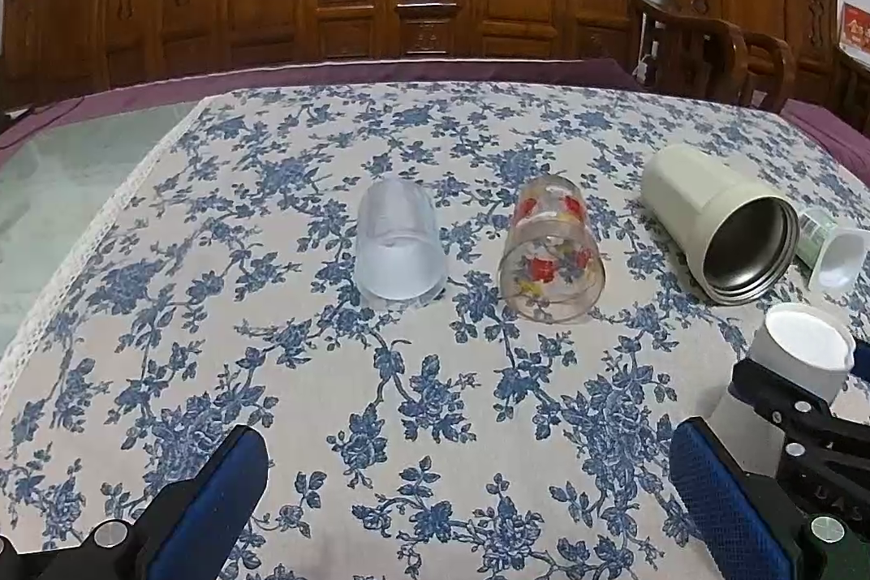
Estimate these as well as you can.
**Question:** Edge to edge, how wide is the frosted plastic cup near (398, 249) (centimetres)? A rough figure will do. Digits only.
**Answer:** 5

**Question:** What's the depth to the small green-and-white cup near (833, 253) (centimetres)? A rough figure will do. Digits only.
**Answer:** 35

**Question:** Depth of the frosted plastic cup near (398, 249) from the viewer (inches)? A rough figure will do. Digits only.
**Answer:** 12

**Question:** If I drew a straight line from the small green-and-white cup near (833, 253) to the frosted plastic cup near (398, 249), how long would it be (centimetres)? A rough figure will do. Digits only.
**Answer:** 36

